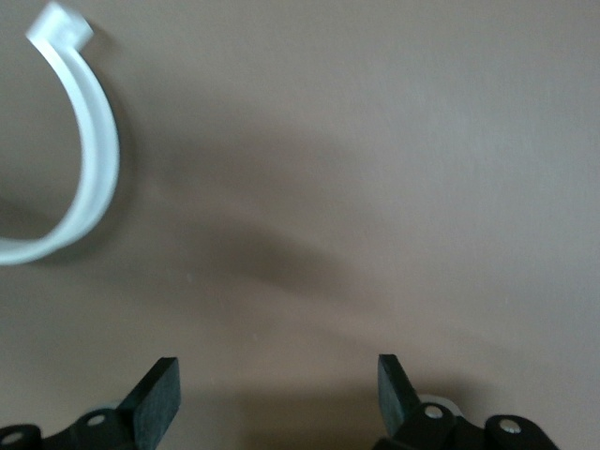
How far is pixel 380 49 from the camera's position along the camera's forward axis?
209 millimetres

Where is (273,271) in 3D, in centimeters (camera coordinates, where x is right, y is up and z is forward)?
(-2.0, -2.9, 24.9)

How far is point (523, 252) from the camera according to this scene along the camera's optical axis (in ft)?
0.773

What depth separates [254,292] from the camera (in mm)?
254

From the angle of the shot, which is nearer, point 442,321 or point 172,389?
point 172,389

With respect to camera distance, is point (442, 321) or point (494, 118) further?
point (442, 321)

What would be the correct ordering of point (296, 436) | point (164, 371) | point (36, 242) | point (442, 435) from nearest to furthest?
point (442, 435)
point (164, 371)
point (36, 242)
point (296, 436)

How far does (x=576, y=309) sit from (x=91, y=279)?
337 mm

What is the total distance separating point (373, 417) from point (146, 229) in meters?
0.217

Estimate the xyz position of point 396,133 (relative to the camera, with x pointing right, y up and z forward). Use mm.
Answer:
(57, 58, 221)

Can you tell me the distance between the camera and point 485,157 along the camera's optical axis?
0.727 feet

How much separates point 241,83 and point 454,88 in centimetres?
12.6

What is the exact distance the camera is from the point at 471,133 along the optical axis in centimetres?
21.8

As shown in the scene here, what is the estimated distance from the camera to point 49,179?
0.790 feet

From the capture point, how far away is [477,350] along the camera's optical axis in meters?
0.256

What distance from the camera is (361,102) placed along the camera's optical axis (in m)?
0.217

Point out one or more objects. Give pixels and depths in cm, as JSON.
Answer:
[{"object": "white curved strip", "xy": [88, 168], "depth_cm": 21.3}]

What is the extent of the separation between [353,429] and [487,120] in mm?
240
